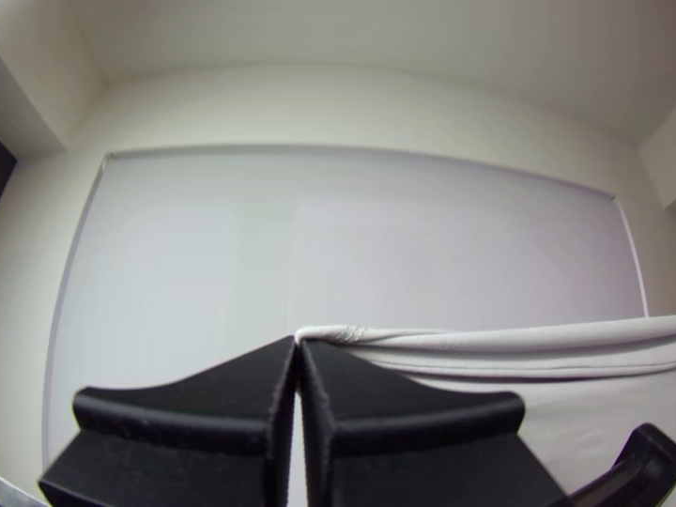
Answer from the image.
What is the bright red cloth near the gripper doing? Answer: The cloth near the gripper is white, not red, and it stretches from the gripper toward the right edge of the photo.
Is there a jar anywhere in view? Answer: No, there is no jar in view.
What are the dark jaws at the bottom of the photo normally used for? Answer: They are normally used for gripping and holding objects.
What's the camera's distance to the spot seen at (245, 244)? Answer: 24.8 inches
